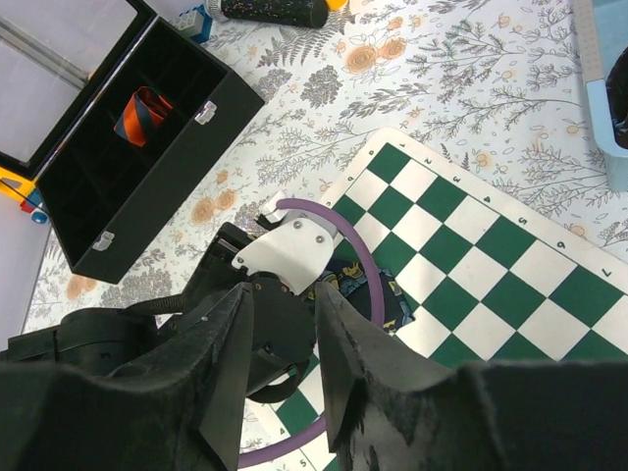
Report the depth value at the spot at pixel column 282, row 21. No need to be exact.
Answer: 61 cm.
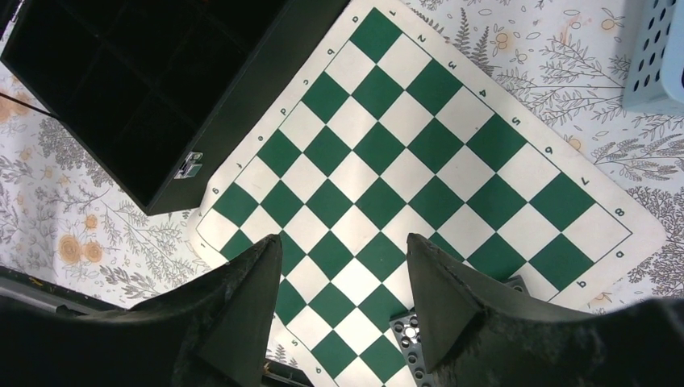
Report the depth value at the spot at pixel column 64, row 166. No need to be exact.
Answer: 45 cm.
